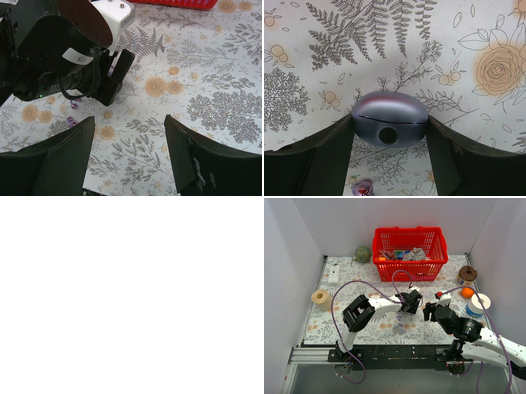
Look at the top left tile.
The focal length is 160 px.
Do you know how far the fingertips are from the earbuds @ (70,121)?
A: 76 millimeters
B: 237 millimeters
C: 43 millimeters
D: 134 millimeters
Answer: B: 237 millimeters
